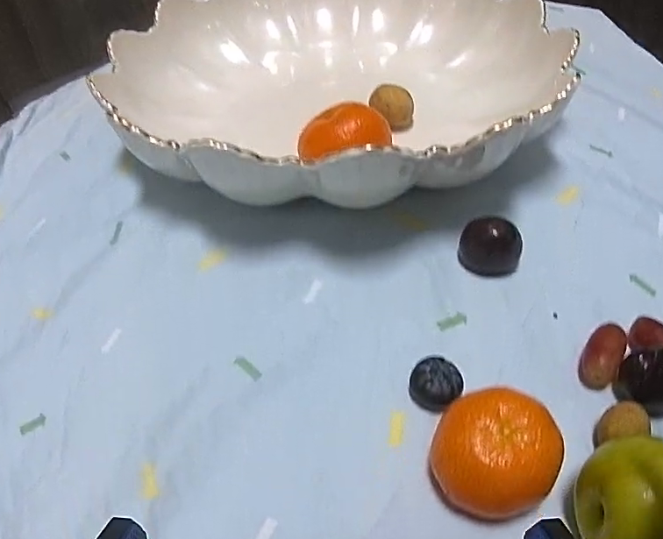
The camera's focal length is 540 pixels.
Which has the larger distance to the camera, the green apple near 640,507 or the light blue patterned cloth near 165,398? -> the light blue patterned cloth
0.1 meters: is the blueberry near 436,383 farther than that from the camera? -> yes
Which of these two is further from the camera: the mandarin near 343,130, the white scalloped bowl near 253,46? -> the white scalloped bowl
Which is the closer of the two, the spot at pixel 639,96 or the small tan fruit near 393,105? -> the small tan fruit near 393,105
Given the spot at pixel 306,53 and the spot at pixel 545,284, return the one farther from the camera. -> the spot at pixel 306,53
